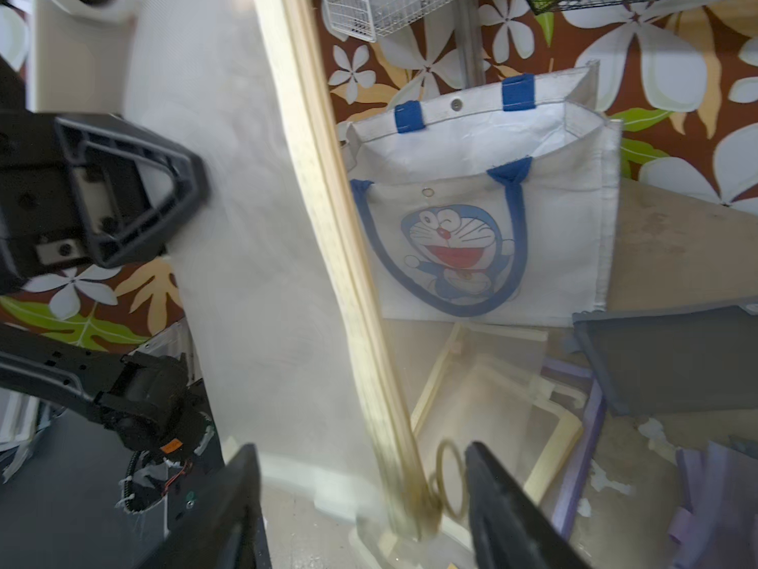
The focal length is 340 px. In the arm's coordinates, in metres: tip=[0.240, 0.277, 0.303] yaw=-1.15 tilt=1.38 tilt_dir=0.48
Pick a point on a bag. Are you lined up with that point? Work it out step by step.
Bag: at (482, 237)
Going straight down, the gripper lands at: (378, 487)
Error right in the image ≈ 0.090 m
Error up in the image ≈ 0.269 m
Image right, in the arm's axes = (cos(yaw), sin(yaw)) = (cos(-1.15), sin(-1.15)) = (0.408, -0.913)
Image up, in the arm's axes = (-sin(yaw), cos(yaw)) = (0.913, 0.408)
Move = error right * image right + error up * image up = 0.090 * (0.408, -0.913) + 0.269 * (0.913, 0.408) = (0.282, 0.028) m
Goal = tip + move = (0.240, 0.277) + (0.282, 0.028) = (0.522, 0.305) m
Length of the move = sqrt(0.282^2 + 0.028^2) = 0.283 m
Lined up (within 0.02 m)? 0.283 >= 0.02, so no
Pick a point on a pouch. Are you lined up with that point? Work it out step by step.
Pouch: at (254, 279)
Going straight down, the gripper lands at: (378, 487)
Error right in the image ≈ -0.040 m
Error up in the image ≈ 0.064 m
Image right, in the arm's axes = (cos(yaw), sin(yaw)) = (cos(-1.15), sin(-1.15)) = (0.408, -0.913)
Image up, in the arm's axes = (-sin(yaw), cos(yaw)) = (0.913, 0.408)
Move = error right * image right + error up * image up = -0.040 * (0.408, -0.913) + 0.064 * (0.913, 0.408) = (0.042, 0.063) m
Goal = tip + move = (0.240, 0.277) + (0.042, 0.063) = (0.282, 0.340) m
Length of the move = sqrt(0.042^2 + 0.063^2) = 0.076 m
Lined up (within 0.02 m)? 0.076 >= 0.02, so no
